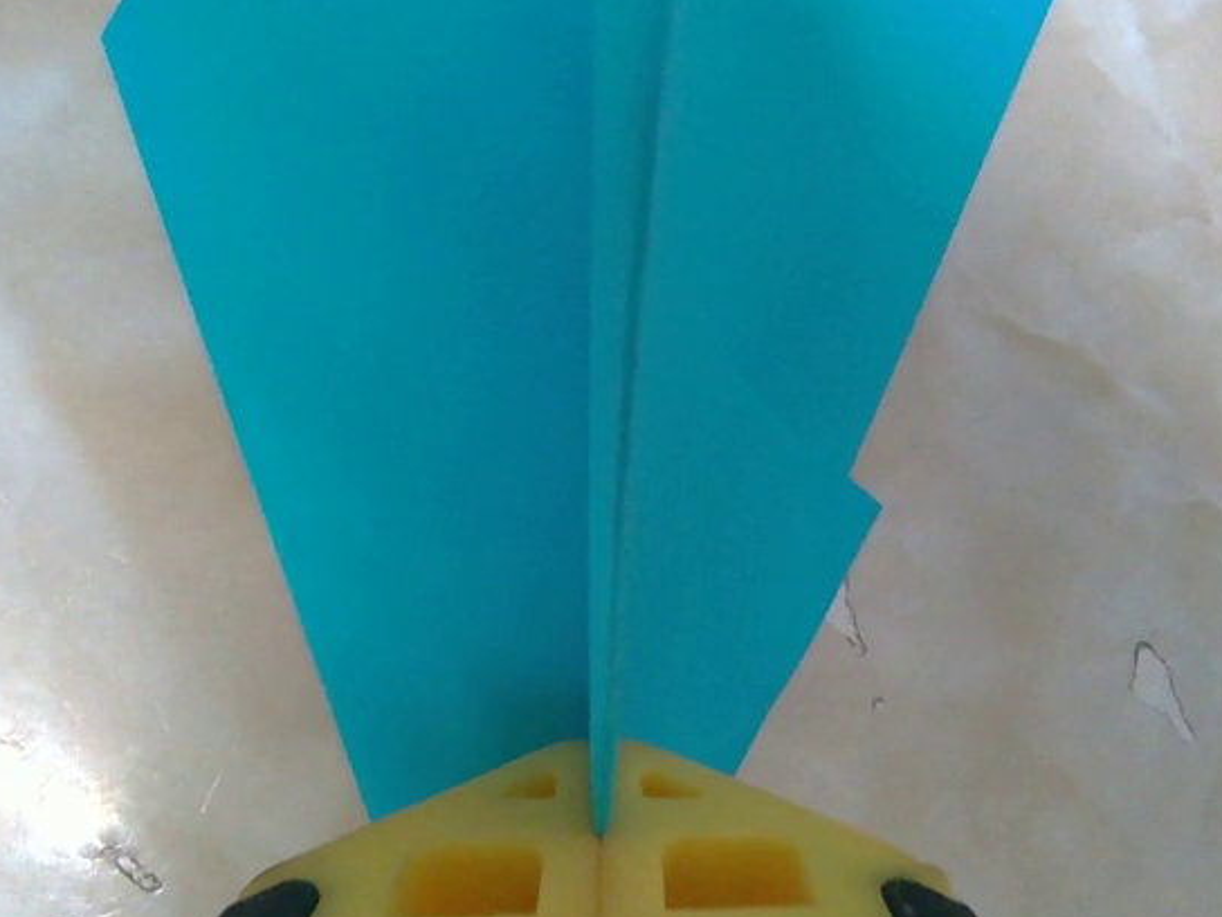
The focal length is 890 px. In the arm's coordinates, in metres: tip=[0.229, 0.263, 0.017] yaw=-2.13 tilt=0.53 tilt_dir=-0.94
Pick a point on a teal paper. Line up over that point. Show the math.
Teal paper: at (560, 207)
Where the gripper would land: (573, 757)
Gap right in the picture ≈ -0.003 m
Gap up in the picture ≈ 0.064 m
Picture right, in the arm's axes = (cos(yaw), sin(yaw)) = (cos(-2.13), sin(-2.13)) = (-0.531, -0.848)
Picture up, in the arm's axes = (-sin(yaw), cos(yaw)) = (0.848, -0.531)
Move = gap right × picture right + gap up × picture up = -0.003 × (-0.531, -0.848) + 0.064 × (0.848, -0.531) = (0.056, -0.031) m
New position = tip + move = (0.229, 0.263) + (0.056, -0.031) = (0.285, 0.232) m
Length of the move = √(0.056² + (-0.031)²) = 0.064 m
Lined up before the move (within 0.02 m)? 0.064 ≥ 0.02, so no
